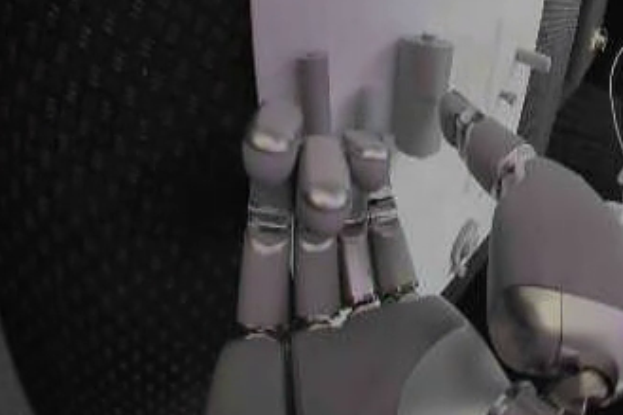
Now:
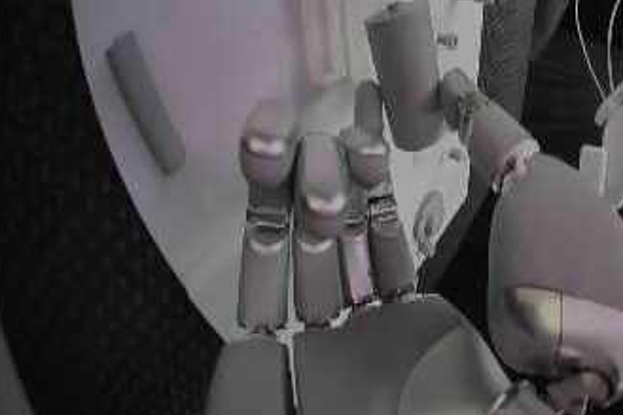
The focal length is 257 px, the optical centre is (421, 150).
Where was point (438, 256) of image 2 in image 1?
[466, 276]
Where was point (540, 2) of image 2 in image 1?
[572, 58]
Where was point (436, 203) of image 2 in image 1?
[472, 231]
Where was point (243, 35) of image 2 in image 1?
[381, 75]
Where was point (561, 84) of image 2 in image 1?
[580, 135]
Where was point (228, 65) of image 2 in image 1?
[367, 96]
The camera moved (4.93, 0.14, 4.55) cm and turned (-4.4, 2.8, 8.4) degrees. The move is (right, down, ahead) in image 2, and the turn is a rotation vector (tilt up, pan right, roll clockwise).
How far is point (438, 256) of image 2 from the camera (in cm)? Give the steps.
In image 1: (466, 276)
Lens distortion: too large to triangulate
Depth by eye ≈ 44.4 cm
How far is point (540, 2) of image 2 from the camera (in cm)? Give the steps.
In image 1: (572, 58)
Lens distortion: too large to triangulate
Depth by eye ≈ 115.2 cm
